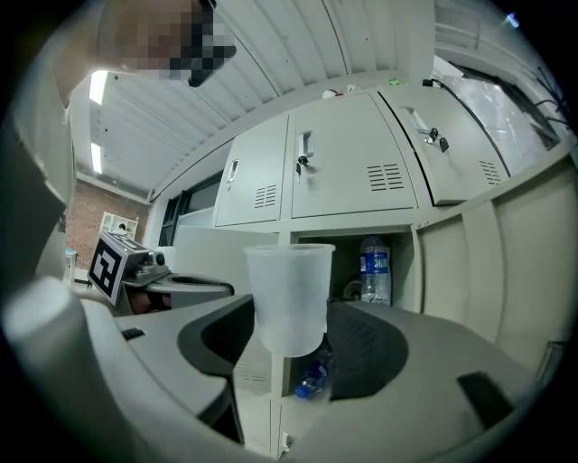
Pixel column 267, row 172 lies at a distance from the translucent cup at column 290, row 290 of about 37 cm.
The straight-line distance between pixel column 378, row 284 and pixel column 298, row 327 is 27 cm.
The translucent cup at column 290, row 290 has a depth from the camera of 7 cm.
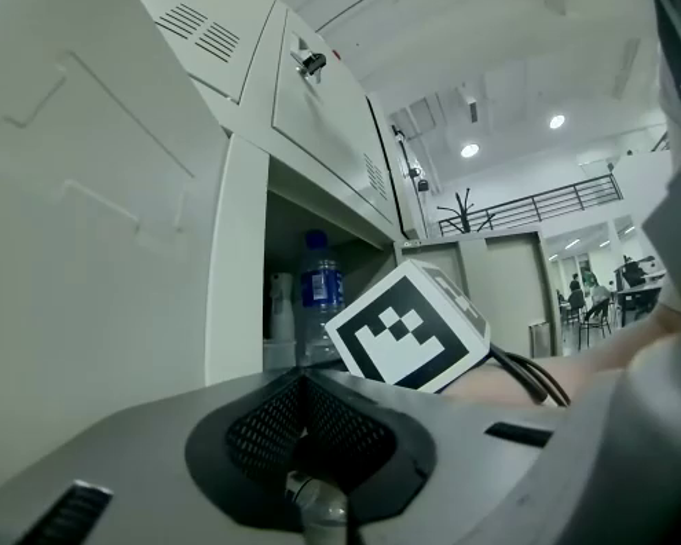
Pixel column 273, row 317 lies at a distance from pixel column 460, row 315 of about 36 cm.
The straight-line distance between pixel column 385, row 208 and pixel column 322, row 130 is 16 cm.
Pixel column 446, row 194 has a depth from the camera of 534 cm.
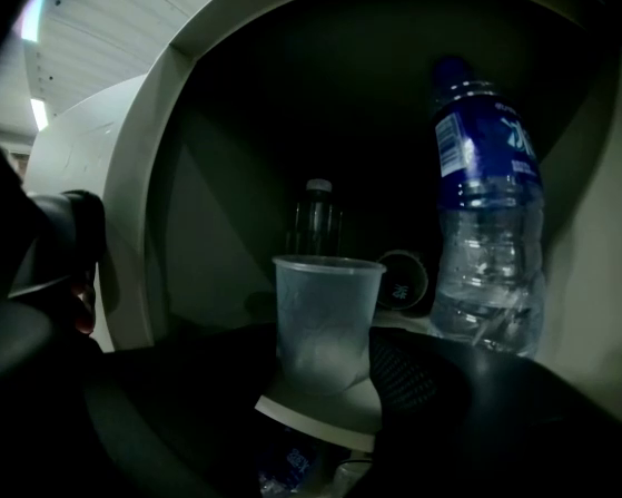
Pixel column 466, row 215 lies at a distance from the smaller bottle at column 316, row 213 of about 19 cm.
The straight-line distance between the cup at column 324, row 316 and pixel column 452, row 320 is 7 cm.
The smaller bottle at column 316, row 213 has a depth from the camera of 24 cm.
